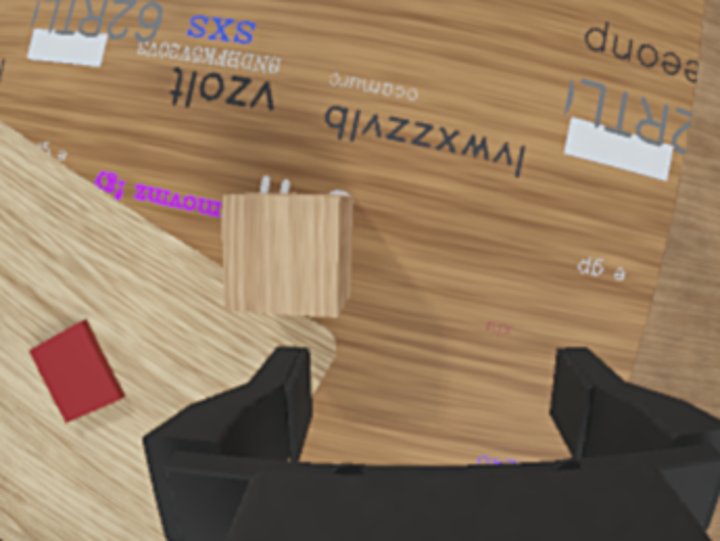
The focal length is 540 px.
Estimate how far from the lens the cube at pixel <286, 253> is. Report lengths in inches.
8.8
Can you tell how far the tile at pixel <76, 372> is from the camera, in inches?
11.4
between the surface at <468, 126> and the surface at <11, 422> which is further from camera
surface at <11, 422>
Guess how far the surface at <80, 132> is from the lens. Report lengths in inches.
10.9
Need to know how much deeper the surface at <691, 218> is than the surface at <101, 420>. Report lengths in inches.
25.3
